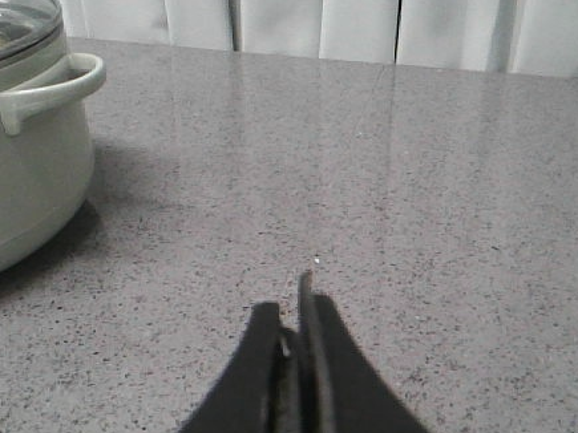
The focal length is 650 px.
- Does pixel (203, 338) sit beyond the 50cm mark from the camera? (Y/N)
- N
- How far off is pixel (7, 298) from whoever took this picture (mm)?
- 391mm
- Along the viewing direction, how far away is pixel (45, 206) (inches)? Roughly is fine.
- 16in
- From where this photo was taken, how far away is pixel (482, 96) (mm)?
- 665mm
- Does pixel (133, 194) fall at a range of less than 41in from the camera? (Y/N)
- Y
